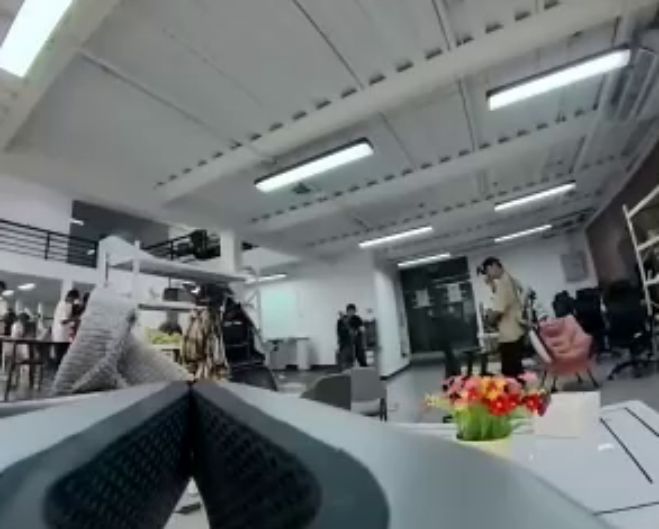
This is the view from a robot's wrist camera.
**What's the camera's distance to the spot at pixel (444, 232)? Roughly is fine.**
647 cm.

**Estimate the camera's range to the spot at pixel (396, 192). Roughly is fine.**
476 cm.

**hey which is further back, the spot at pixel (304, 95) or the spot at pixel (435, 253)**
The spot at pixel (435, 253).

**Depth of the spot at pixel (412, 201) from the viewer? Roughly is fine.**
571 cm.

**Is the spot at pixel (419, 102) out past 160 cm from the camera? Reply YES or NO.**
YES.

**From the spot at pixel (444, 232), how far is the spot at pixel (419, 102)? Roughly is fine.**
368 cm.

